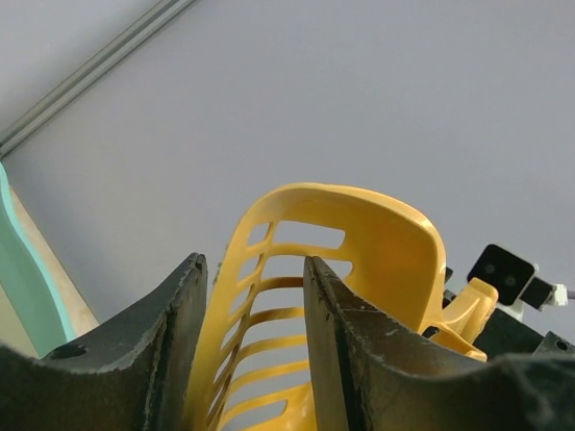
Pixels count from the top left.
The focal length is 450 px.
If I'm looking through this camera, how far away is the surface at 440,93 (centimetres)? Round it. 75 cm
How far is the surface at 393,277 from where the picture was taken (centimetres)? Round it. 16 cm
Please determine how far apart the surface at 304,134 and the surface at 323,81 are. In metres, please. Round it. 0.09 m
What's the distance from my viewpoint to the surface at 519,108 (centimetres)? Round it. 74 cm
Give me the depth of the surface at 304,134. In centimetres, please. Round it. 77 cm
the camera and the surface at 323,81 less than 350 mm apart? no
